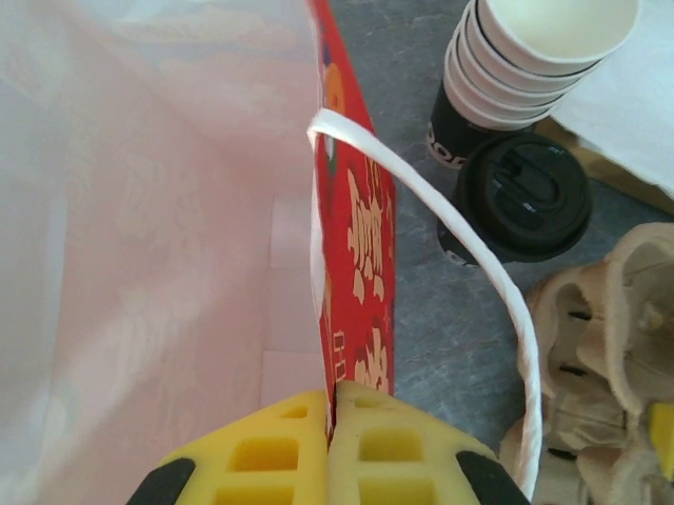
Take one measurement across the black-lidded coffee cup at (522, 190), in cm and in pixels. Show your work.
True span ≈ 8.7 cm
Edges: (481, 144), (571, 247)
Span in pixels = √((571 − 481)² + (247 − 144)²) = 137 px
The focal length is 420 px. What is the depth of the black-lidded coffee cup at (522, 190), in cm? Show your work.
Distance = focal length × true span / span in pixels = 420 × 8.7 / 137 = 26.7 cm
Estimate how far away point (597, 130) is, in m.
0.325
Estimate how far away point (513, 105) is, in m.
0.265
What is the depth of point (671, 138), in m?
0.371
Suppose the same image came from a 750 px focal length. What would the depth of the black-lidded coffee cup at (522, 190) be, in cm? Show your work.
Distance = focal length × true span / span in pixels = 750 × 8.7 / 137 = 47.6 cm
